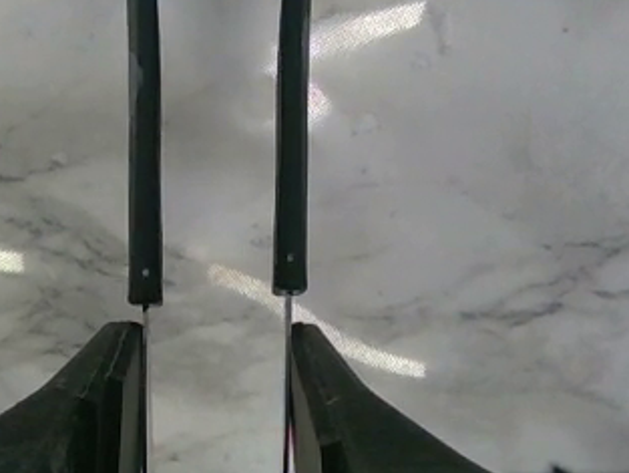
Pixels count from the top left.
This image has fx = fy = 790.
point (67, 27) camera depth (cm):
18.8
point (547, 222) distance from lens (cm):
22.7
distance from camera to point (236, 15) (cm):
19.5
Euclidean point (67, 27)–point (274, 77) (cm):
5.3
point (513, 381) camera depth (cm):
24.0
